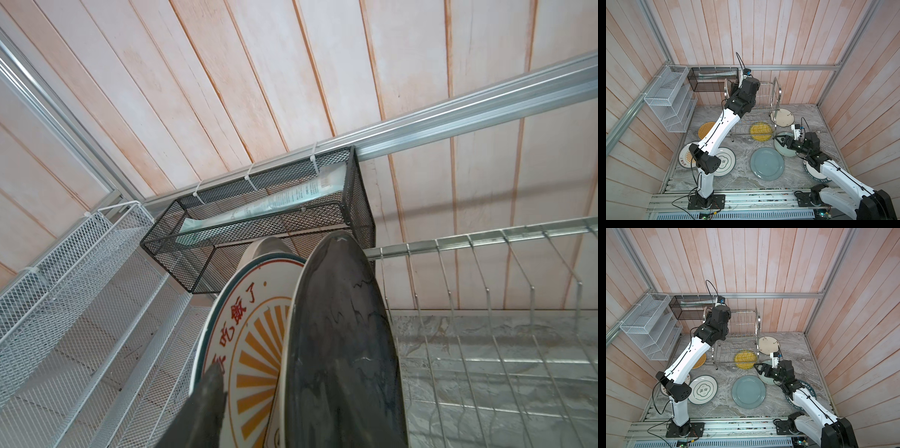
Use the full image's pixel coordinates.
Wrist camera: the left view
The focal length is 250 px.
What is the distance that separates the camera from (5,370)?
0.238 meters

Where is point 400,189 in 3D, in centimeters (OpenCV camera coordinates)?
(15.3, -4.9, 40.5)

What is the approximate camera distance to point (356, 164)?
0.331 metres

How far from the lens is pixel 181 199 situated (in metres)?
0.447

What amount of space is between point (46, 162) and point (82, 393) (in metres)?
0.369

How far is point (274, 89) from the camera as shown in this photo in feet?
1.135

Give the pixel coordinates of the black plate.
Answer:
(344, 349)

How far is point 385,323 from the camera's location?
211mm

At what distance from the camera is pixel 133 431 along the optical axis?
14.52 inches

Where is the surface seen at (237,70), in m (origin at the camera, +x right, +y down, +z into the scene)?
(-0.085, -0.194, 0.339)

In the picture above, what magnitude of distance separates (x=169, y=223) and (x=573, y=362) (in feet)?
2.174

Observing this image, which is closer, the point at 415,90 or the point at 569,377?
the point at 415,90

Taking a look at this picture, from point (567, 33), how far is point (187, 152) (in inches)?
19.09

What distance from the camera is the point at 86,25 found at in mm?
331

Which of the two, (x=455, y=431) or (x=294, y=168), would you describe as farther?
(x=455, y=431)

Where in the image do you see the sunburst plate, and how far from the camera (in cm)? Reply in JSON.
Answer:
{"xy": [254, 349], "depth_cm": 16.5}

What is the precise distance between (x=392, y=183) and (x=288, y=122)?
18.1cm

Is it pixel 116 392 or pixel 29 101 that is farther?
pixel 116 392

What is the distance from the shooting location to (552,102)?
27.1 centimetres
